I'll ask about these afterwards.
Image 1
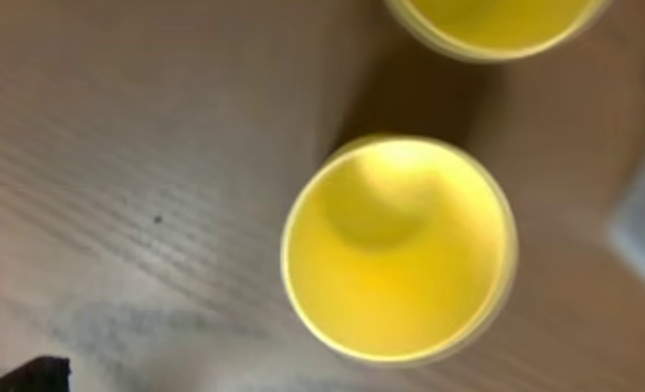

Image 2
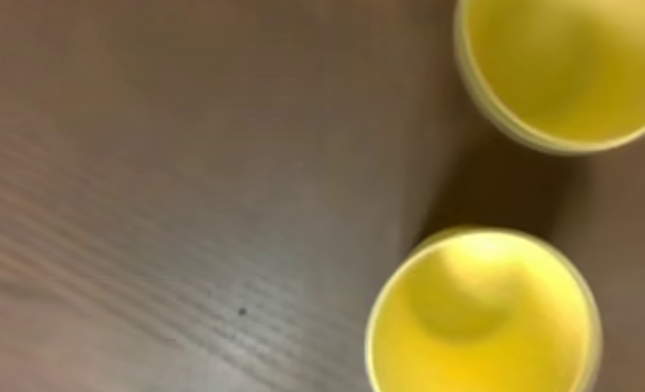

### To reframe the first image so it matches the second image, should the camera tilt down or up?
up

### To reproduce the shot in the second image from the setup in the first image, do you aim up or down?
up

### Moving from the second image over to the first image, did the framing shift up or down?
down

